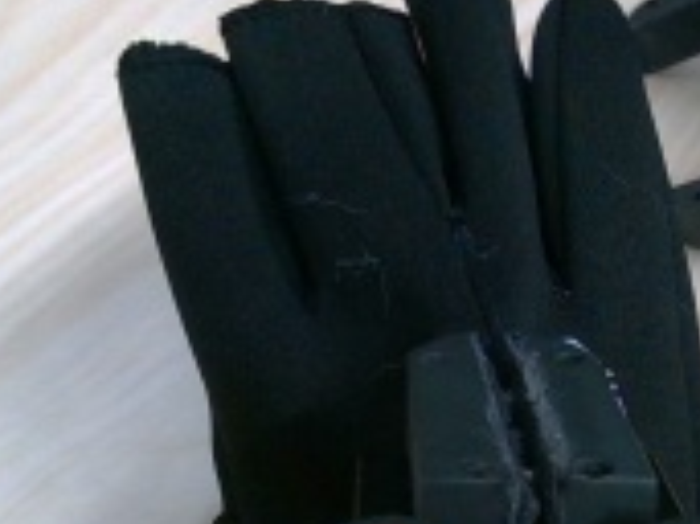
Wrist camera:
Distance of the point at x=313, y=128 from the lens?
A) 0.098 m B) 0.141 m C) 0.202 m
B) 0.141 m

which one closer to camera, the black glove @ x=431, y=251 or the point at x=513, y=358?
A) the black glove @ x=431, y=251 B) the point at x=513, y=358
B) the point at x=513, y=358

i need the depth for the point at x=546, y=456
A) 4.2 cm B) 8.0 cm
B) 8.0 cm

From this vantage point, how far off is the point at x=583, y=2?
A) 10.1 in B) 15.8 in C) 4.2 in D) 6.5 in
D) 6.5 in

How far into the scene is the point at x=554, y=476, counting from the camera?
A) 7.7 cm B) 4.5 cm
A) 7.7 cm

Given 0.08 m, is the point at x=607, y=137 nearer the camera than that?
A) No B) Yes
A) No

